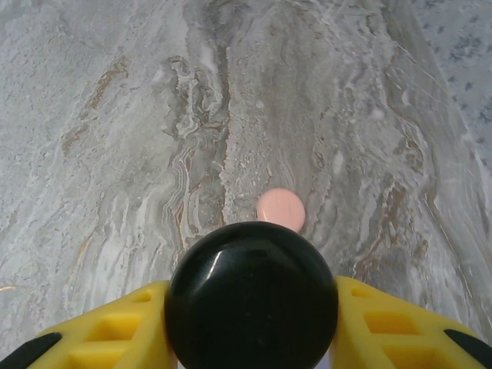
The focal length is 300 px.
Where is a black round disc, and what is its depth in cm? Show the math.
Pixel: (251, 297)
Opposite edges: (166, 295), (337, 295)
Size in the image = 337 - 166 = 171 px
Real size ≈ 4.6 cm
Distance from the camera = focal length * real size / size in the image = 300 * 4.6 / 171 = 8.1 cm
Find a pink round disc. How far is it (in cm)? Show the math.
Pixel: (279, 207)
Opposite edges: (258, 200), (304, 214)
Size in the image = sqrt((304 - 258)^2 + (214 - 200)^2) = 48 px
Real size ≈ 4.7 cm
Distance from the camera = focal length * real size / size in the image = 300 * 4.7 / 48 = 29.4 cm
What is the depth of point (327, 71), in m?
0.405
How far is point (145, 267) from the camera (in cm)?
25.0
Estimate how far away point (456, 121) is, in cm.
45.4
